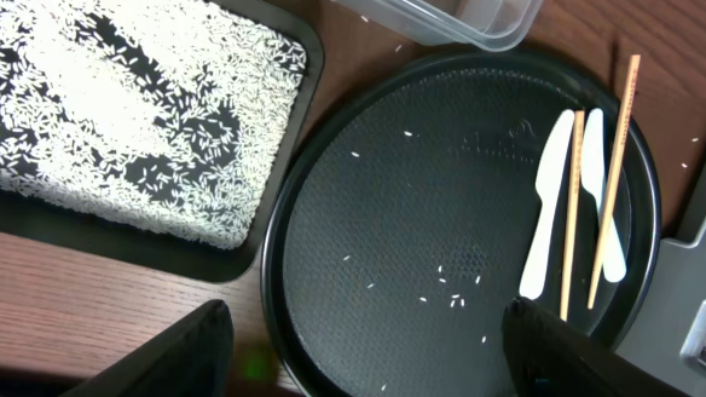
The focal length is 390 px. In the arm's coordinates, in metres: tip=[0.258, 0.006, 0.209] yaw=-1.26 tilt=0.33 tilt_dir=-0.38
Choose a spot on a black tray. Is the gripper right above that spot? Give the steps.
Black tray: pixel (12, 214)
Where the gripper would land: (308, 170)
Error right in the image ≈ -0.192 m
Error up in the image ≈ -0.025 m
Image right, in the arm's axes = (cos(yaw), sin(yaw)) = (cos(-1.26), sin(-1.26)) = (0.306, -0.952)
Image up, in the arm's axes = (-sin(yaw), cos(yaw)) = (0.952, 0.306)
Move = error right × image right + error up × image up = -0.192 × (0.306, -0.952) + (-0.025) × (0.952, 0.306) = (-0.083, 0.175) m
Goal = tip + move = (0.258, 0.006) + (-0.083, 0.175) = (0.175, 0.181) m
Distance to move = √((-0.083)² + 0.175²) = 0.194 m
Lined up (within 0.02 m)? 0.194 ≥ 0.02, so no
